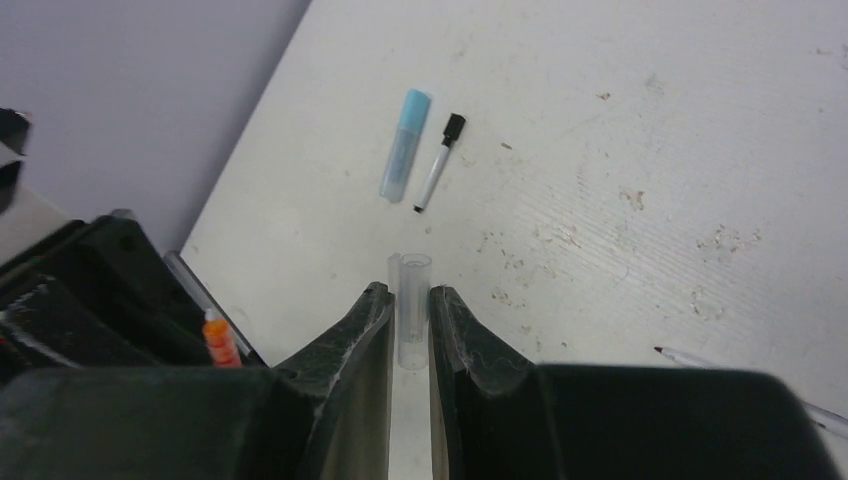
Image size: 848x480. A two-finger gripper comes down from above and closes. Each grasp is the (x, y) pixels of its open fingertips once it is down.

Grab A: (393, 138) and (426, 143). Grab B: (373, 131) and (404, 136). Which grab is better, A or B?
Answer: A

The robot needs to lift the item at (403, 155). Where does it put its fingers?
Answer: [[391, 140], [427, 146]]

